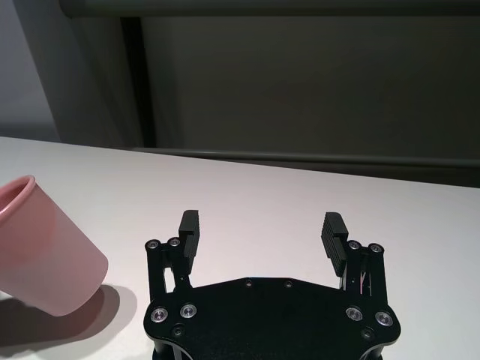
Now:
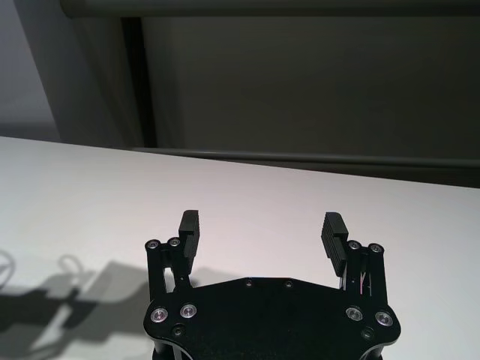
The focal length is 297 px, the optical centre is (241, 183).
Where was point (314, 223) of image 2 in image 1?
[314, 223]
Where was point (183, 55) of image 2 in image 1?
[182, 55]
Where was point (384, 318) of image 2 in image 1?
on the gripper
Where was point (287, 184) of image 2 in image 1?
[287, 183]
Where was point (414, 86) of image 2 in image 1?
[414, 86]
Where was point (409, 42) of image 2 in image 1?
[408, 41]
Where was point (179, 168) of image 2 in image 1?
[179, 168]
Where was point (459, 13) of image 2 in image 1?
[459, 13]
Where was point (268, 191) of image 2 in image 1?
[267, 191]
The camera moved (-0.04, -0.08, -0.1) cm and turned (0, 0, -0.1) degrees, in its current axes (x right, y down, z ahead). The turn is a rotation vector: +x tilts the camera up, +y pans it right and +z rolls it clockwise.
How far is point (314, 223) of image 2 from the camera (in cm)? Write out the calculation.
Match in image 1: (314, 223)
Lens distortion: small
With the camera's turn undone = (314, 223) rotated by (0, 0, 0.1) degrees = (314, 223)
Disparity in x = 314 - 314 = 0 px, too small to triangulate
Depth ≈ 34.7 cm
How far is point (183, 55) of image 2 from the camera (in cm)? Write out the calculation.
Match in image 1: (182, 55)
Lens distortion: small
With the camera's turn undone = (182, 55) rotated by (0, 0, 0.1) degrees = (182, 55)
Disparity in x = 182 - 183 = -1 px, too small to triangulate
Depth ≈ 85.8 cm
